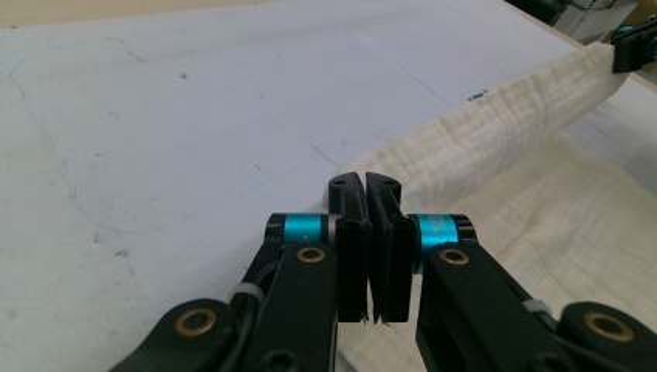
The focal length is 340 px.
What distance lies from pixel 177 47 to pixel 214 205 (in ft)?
0.518

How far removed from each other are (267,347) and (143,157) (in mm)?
179

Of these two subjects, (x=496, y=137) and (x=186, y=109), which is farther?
(x=186, y=109)

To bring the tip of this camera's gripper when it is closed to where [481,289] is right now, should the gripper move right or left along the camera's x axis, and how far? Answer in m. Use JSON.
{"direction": "right", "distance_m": 0.017}

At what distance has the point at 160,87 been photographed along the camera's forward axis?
0.760ft

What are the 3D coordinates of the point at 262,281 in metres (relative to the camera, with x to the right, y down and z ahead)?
(-0.014, 0.020, 0.071)

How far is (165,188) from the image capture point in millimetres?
181

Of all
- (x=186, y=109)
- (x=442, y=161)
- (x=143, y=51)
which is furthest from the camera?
(x=143, y=51)

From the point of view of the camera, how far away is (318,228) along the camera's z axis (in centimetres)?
8.3

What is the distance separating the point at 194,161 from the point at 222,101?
0.060m

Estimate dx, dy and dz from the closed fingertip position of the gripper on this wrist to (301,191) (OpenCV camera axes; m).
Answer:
(-0.026, -0.004, 0.087)

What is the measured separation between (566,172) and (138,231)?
312mm

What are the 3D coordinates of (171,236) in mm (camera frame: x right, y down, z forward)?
(-77, 25, 165)

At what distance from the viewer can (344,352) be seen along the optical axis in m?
0.149

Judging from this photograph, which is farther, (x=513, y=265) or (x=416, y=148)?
(x=513, y=265)

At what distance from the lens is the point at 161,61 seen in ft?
0.819

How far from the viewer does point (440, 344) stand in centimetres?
6.8

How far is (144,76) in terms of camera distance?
23.5 cm

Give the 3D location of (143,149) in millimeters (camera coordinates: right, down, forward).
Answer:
(-108, -21, 194)

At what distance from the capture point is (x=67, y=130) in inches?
7.52

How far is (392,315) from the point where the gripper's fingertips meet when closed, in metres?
0.043

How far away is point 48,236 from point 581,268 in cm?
29.6

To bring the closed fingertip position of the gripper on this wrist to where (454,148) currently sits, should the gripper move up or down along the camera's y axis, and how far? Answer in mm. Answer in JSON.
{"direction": "up", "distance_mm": 28}

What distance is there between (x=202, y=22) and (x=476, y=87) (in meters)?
0.266

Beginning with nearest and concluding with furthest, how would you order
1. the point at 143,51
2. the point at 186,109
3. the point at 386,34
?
the point at 186,109
the point at 143,51
the point at 386,34

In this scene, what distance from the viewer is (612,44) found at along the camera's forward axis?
0.239 metres

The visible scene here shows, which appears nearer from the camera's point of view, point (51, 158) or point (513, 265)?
point (51, 158)
